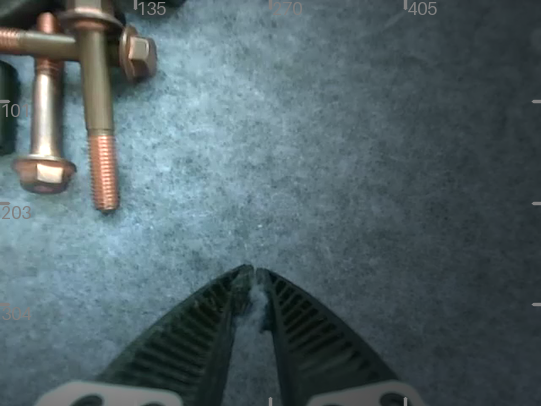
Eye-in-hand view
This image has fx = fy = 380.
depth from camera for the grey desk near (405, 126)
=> Looks like 14.1 cm.
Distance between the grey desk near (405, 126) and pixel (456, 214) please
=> I get 3.6 cm.
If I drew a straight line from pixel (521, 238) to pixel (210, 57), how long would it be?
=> Around 13.2 cm, point to point.
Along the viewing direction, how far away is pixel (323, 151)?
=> Pixel (323, 151) sits about 14.1 cm away.
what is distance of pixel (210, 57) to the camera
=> Close to 15.0 cm.
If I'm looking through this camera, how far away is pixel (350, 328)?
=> The camera is 9.7 cm from pixel (350, 328).
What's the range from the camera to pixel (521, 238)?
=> 13.2 cm from the camera.
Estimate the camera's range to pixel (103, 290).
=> That's 13.9 cm.
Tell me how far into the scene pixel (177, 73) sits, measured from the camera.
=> Around 15.0 cm.
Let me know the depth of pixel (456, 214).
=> 13.5 cm.
